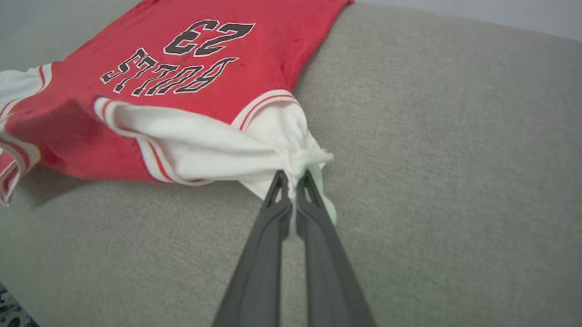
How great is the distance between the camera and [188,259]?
0.532 ft

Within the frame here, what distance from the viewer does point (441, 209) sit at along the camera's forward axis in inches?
6.23

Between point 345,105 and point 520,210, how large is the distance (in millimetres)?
156

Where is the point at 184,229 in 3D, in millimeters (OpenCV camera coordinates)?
(-82, 53, 171)

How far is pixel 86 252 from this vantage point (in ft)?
0.568

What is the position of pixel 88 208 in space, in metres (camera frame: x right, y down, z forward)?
(-0.178, 0.042, 0.189)

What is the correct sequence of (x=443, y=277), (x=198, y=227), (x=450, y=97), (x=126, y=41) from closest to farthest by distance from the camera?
(x=443, y=277)
(x=198, y=227)
(x=450, y=97)
(x=126, y=41)

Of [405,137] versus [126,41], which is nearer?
[405,137]

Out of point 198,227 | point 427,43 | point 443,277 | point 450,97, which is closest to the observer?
point 443,277

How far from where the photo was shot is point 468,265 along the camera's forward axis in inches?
5.56

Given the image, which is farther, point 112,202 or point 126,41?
point 126,41

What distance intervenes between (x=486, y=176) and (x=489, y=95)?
9.2cm

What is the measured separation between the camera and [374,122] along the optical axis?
0.641 feet

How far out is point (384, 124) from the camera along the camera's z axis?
194mm

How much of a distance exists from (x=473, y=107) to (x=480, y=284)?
15.1cm

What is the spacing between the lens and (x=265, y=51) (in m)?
0.240

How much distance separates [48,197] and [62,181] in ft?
0.059

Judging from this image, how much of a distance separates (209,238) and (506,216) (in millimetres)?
218

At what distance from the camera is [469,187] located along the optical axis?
0.164 meters

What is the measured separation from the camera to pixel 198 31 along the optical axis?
11.05 inches

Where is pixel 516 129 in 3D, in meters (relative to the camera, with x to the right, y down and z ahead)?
(0.198, -0.028, 0.185)

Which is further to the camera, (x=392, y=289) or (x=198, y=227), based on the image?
(x=198, y=227)

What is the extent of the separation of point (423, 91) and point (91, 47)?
426mm
